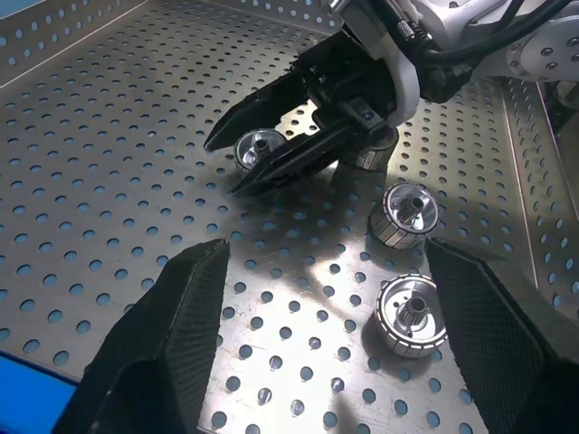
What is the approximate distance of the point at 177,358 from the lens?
0.064 metres

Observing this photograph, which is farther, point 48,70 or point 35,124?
point 48,70

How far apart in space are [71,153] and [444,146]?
0.279 meters

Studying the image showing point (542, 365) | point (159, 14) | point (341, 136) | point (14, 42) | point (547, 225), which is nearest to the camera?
point (542, 365)

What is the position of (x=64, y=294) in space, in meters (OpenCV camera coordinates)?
(-0.111, 0.036, 0.173)

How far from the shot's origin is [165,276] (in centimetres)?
7.6

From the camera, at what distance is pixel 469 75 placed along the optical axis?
0.201 metres

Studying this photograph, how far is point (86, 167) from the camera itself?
225 millimetres

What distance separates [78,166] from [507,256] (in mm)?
281

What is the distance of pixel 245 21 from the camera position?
37.9 cm

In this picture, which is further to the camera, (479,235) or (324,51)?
(479,235)

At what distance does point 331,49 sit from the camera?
194 millimetres

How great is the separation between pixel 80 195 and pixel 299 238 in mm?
133

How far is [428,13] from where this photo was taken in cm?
18.9

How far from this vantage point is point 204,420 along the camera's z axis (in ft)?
0.479

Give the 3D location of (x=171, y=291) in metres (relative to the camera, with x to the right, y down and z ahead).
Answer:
(-0.024, 0.014, 0.071)

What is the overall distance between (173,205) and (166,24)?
0.240 meters

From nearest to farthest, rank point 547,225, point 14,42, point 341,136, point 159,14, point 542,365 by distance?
point 542,365
point 341,136
point 547,225
point 14,42
point 159,14

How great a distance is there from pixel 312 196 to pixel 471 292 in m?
0.161

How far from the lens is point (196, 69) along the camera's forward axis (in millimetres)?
310

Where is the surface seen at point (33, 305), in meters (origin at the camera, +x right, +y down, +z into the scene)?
(-0.123, 0.041, 0.168)

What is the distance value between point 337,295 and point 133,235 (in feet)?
0.387
